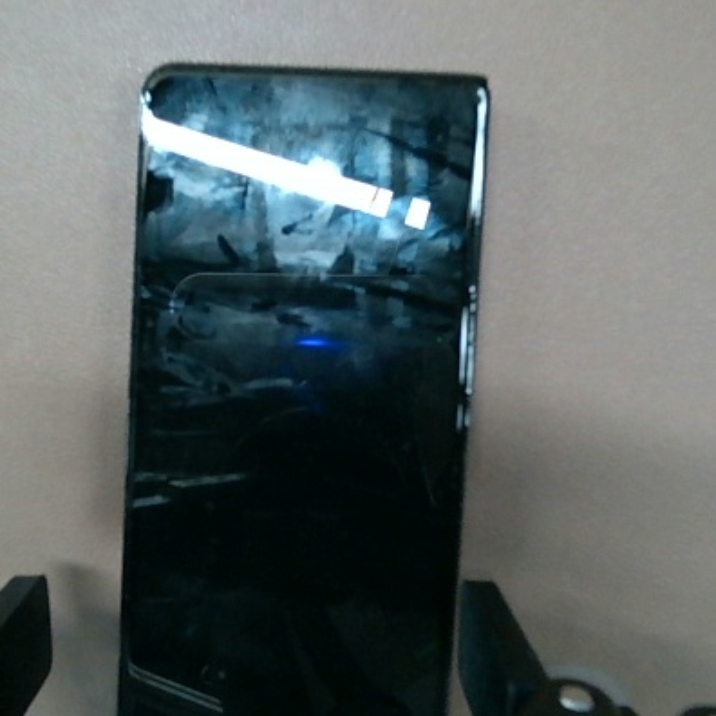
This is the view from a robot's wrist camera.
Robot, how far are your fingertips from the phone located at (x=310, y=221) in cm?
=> The straight-line distance between the gripper tips and the phone is 8.9cm.
